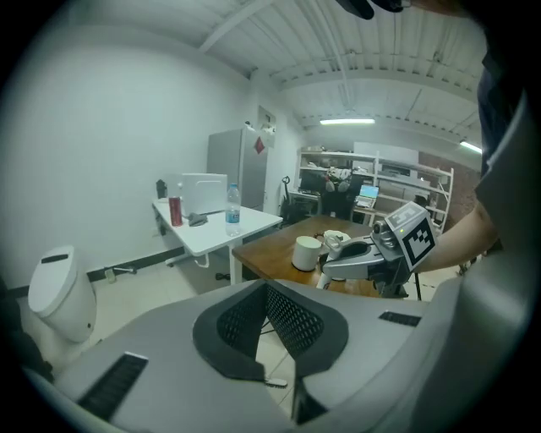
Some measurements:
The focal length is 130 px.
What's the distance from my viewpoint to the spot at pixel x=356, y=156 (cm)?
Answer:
264.1 cm
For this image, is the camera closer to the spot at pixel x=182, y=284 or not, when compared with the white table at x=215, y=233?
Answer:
no
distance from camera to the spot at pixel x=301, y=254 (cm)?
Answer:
38.4 cm
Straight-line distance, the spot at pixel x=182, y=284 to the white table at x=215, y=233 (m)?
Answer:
0.998 m
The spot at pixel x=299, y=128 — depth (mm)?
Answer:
3226 mm
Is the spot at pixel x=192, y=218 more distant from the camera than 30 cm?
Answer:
yes
